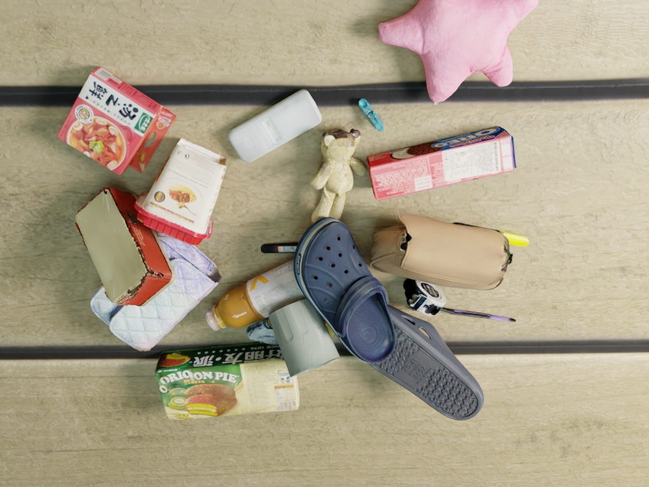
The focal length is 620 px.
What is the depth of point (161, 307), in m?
0.96
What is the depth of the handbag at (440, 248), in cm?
93.8
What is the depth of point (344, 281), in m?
0.89
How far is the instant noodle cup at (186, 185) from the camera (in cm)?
90.8
